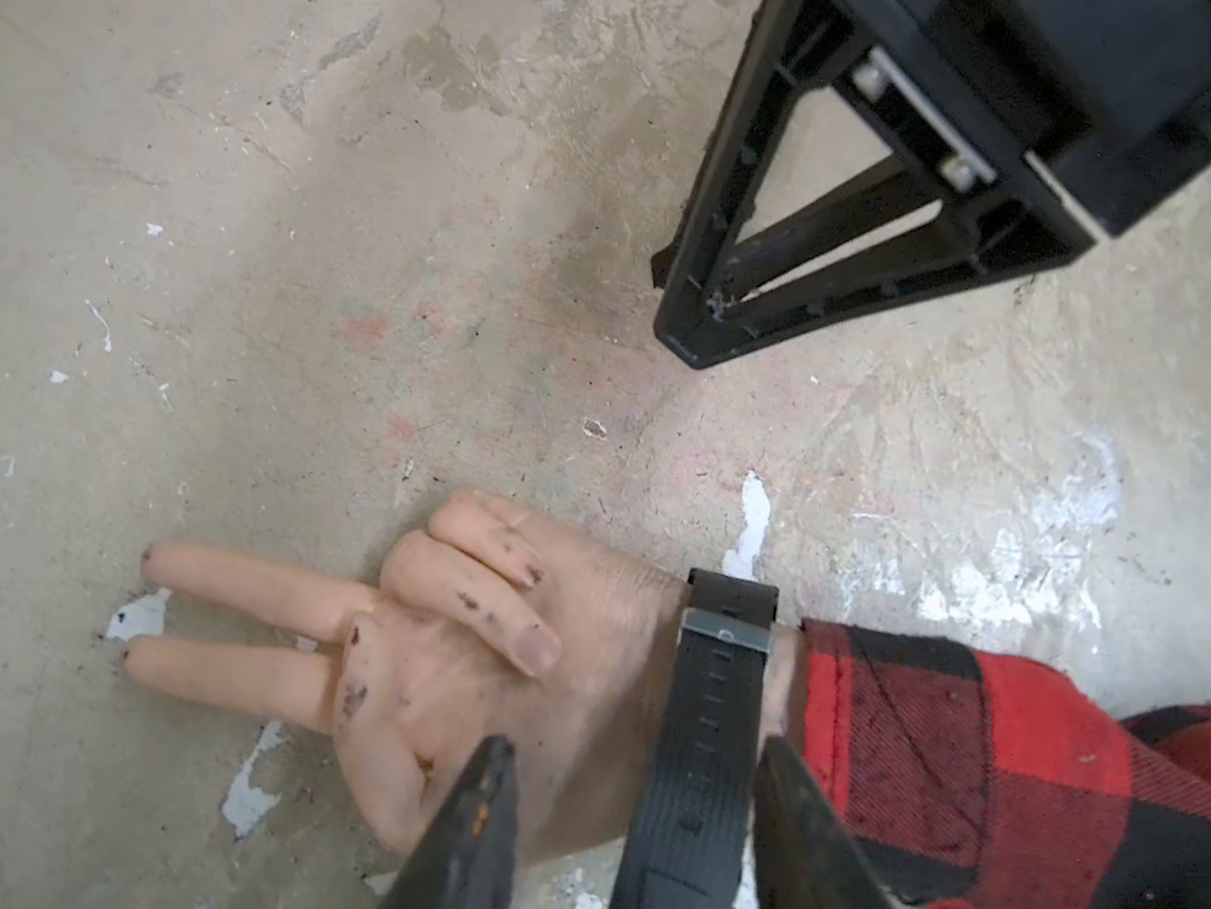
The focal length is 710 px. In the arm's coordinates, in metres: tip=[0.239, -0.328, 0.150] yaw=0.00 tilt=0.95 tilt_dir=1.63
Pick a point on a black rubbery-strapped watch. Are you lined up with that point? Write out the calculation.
Black rubbery-strapped watch: at (686, 839)
Spot straight below the gripper: (664, 777)
Offset right in the picture ~ 0.005 m
Offset up in the picture ~ -0.010 m
Picture right, in the arm's axes = (cos(yaw), sin(yaw)) = (cos(0.00), sin(0.00)) = (1.000, 0.000)
Picture up, in the arm's axes = (-sin(yaw), cos(yaw)) = (0.000, 1.000)
Move = offset right * picture right + offset up * picture up = 0.005 * (1.000, 0.000) + (-0.010) * (0.000, 1.000) = (0.005, -0.010) m
Target = tip + move = (0.239, -0.328) + (0.005, -0.010) = (0.244, -0.338) m
Distance to move = sqrt(0.005**2 + (-0.010)**2) = 0.011 m
Lined up (within 0.02 m)? 0.011 < 0.02, so yes
